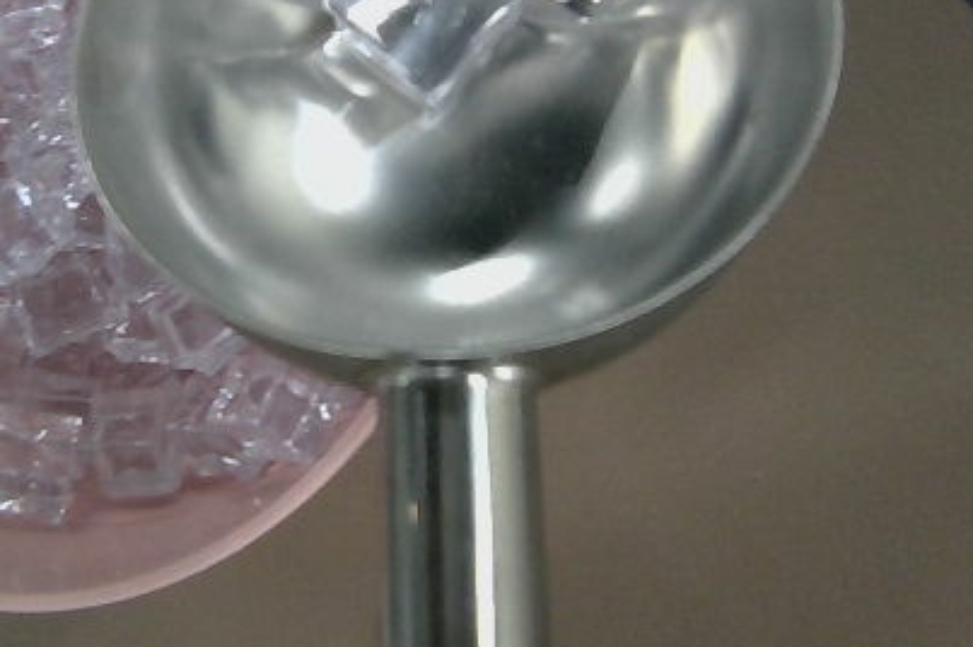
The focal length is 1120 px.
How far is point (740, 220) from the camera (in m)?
0.130
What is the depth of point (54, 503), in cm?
27.9
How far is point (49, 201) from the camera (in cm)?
29.6
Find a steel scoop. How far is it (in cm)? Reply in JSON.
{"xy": [452, 257], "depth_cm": 13.3}
